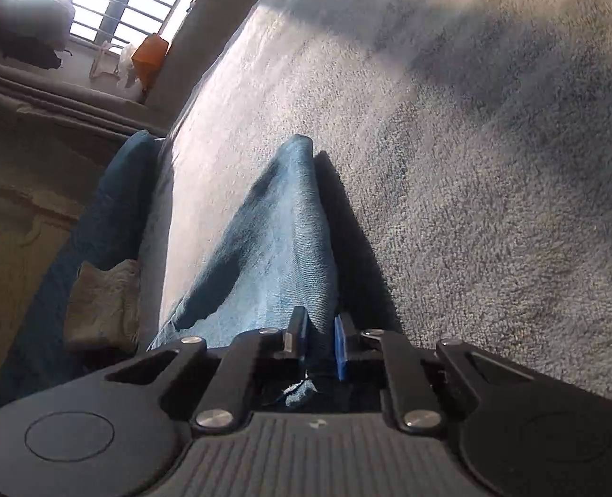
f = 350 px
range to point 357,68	24cm
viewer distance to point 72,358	68cm
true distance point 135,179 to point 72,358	51cm
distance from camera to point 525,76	12cm
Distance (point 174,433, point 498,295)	12cm
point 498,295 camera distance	12cm
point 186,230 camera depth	49cm
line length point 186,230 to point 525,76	46cm
